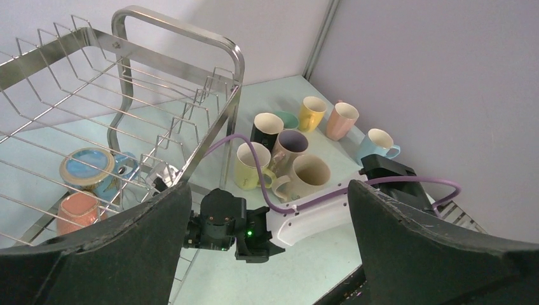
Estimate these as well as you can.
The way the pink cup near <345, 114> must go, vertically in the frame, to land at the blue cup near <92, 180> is down.
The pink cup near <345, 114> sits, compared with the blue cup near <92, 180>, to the right in the photo.
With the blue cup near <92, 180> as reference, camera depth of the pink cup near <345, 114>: farther.
